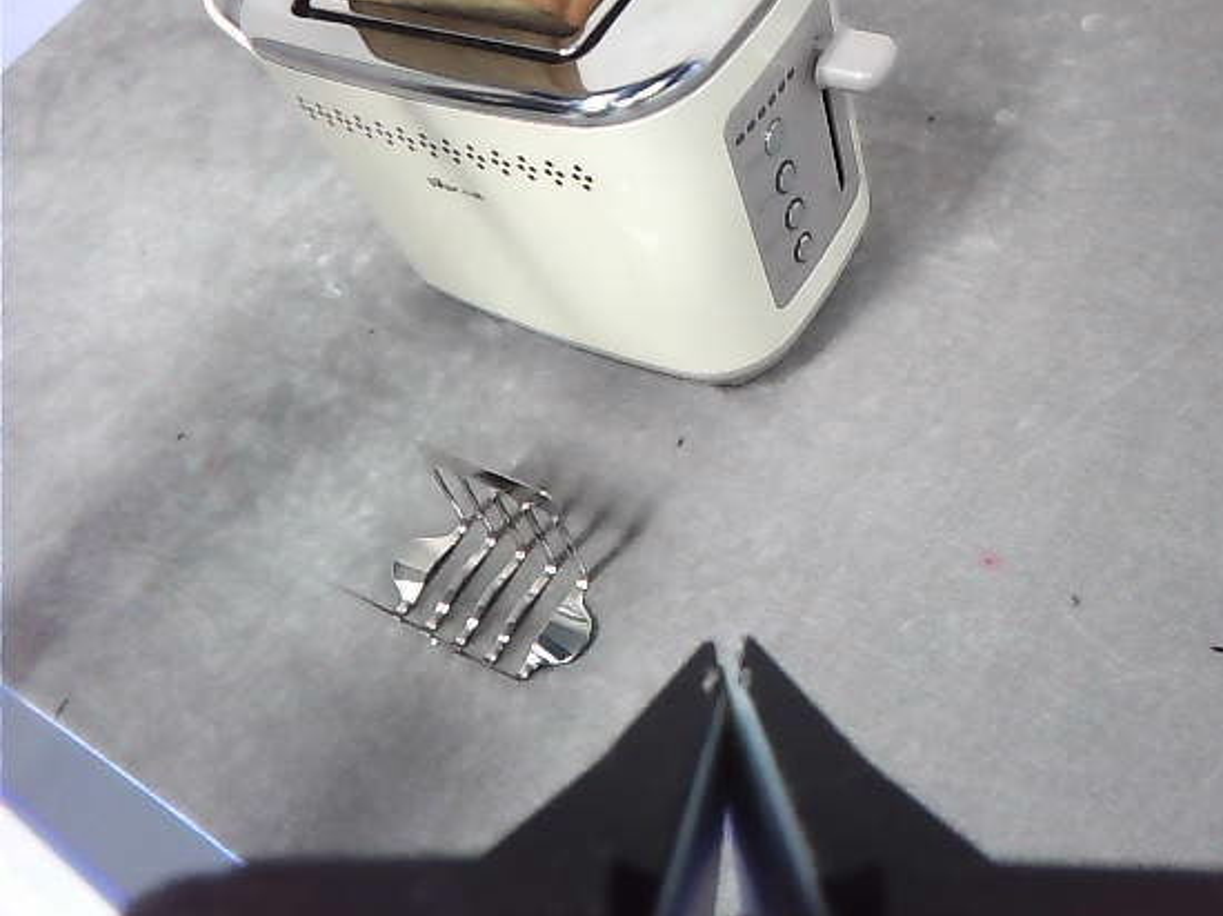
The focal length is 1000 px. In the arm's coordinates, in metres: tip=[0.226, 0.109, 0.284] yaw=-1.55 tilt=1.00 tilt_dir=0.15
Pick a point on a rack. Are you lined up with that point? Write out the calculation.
Rack: at (492, 576)
Spot straight below the gripper: below the picture
Error right in the picture ≈ -0.166 m
Error up in the picture ≈ 0.185 m
Picture right, in the arm's axes = (cos(yaw), sin(yaw)) = (cos(-1.55), sin(-1.55)) = (0.021, -1.000)
Picture up, in the arm's axes = (-sin(yaw), cos(yaw)) = (1.000, 0.021)
Move = error right · picture right + error up · picture up = -0.166 · (0.021, -1.000) + 0.185 · (1.000, 0.021) = (0.182, 0.170) m
Target = tip + move = (0.226, 0.109) + (0.182, 0.170) = (0.408, 0.279) m
Length of the move = √(0.182² + 0.170²) = 0.249 m
Lined up (within 0.02 m)? 0.249 ≥ 0.02, so no
